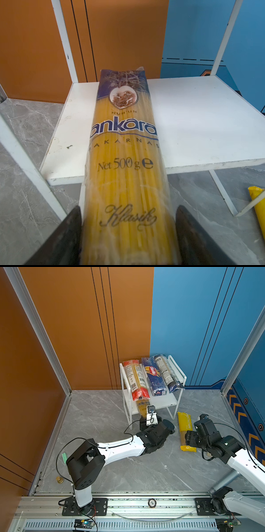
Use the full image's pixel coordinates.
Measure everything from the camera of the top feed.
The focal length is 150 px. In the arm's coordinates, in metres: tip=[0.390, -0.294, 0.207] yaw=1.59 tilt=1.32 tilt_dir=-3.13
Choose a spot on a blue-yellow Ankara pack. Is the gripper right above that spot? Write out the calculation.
Blue-yellow Ankara pack: at (124, 147)
Spot straight below the gripper: (128, 215)
Offset right in the picture ≈ -0.003 m
Offset up in the picture ≈ 0.050 m
Picture right, in the arm's axes = (cos(yaw), sin(yaw)) = (cos(1.59), sin(1.59)) = (-0.019, 1.000)
Picture up, in the arm's axes = (-sin(yaw), cos(yaw)) = (-1.000, -0.019)
Move = offset right · picture right + offset up · picture up = -0.003 · (-0.019, 1.000) + 0.050 · (-1.000, -0.019) = (-0.050, -0.004) m
Target = tip + move = (0.390, -0.294) + (-0.050, -0.004) = (0.340, -0.298) m
Distance to move = √((-0.050)² + (-0.004)²) = 0.050 m
Lined up (within 0.02 m)? 0.050 ≥ 0.02, so no
